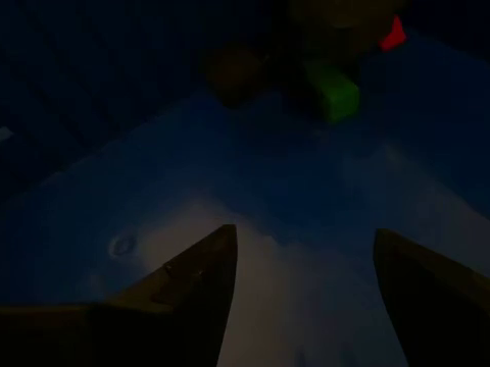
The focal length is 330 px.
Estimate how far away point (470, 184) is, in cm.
25.9
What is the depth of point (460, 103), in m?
0.303
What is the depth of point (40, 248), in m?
0.277
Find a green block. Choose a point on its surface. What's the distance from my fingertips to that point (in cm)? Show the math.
Where the fingertips would meet: at (304, 241), depth: about 10.9 cm
Green block: at (338, 91), depth: about 29.4 cm
Ahead = object depth - fingertip depth = 29.4 - 10.9 = 18.5 cm
Right of the fingertips: about 4.8 cm
Down from the fingertips: about -10.2 cm
Total distance = sqrt(ahead^2 + right^2 + down^2) = sqrt(18.5^2 + 4.8^2 + (-10.2)^2) = 21.7 cm
